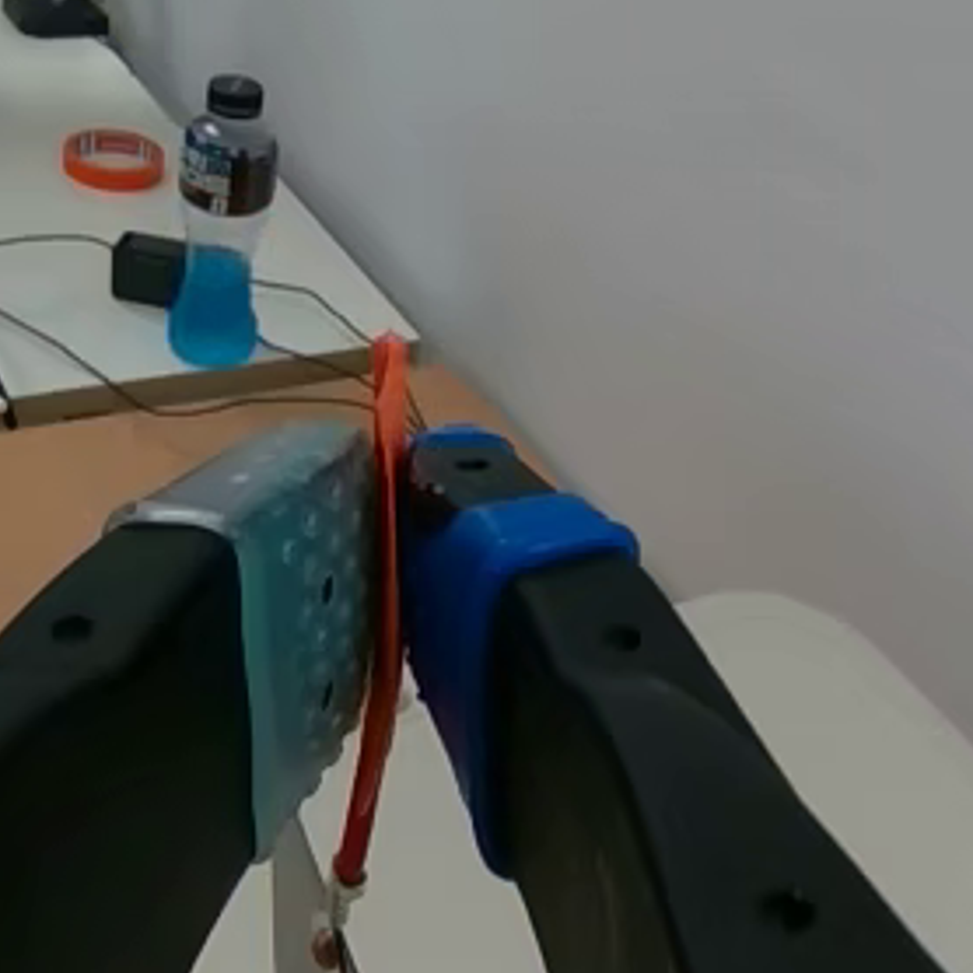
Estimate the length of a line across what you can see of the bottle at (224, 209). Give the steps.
Physical span ~ 22.6 cm
Endpoints: (209, 366), (238, 77)
Span in the image = sqrt((238 - 209)**2 + (366 - 77)**2) = 290 px
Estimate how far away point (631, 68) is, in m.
0.91
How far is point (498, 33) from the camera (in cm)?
101.7
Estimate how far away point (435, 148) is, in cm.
111.8
